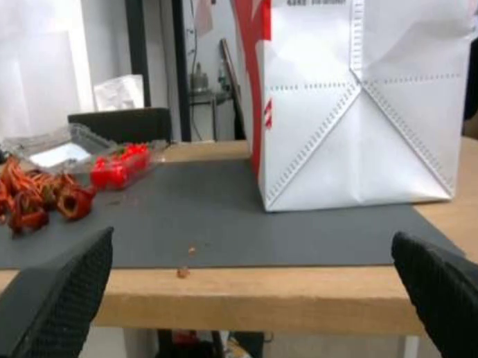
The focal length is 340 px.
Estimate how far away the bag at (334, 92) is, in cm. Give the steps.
True size ≈ 18.9 cm
Edges: (260, 92), (465, 92)
Size in the image = 465 - 260 = 205 px
Distance = focal length × true size / size in the image = 340 × 18.9 / 205 = 31.3 cm
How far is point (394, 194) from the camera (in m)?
0.338
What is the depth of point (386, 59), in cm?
31.5
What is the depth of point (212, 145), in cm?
83.2
